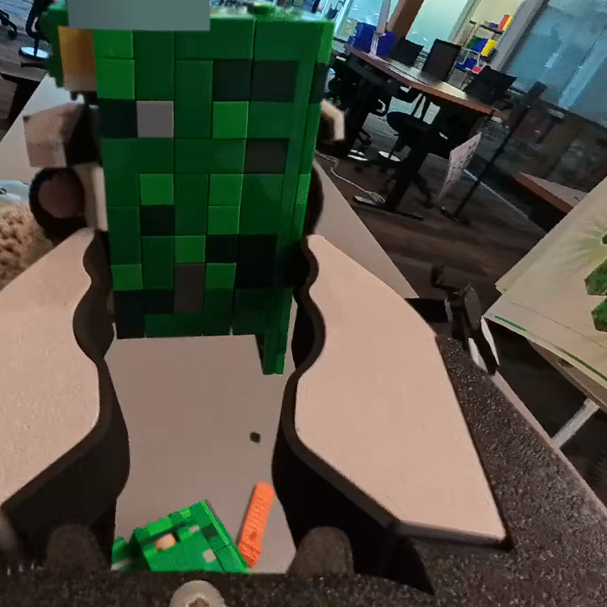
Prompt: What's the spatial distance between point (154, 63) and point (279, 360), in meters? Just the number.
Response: 0.085

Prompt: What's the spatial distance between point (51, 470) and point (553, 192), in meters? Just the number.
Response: 2.307

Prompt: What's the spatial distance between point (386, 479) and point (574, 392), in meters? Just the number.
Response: 2.811

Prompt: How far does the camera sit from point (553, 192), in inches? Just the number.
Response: 83.1

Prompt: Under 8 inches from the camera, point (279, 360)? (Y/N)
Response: Y.

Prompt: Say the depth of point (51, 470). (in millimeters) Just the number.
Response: 62

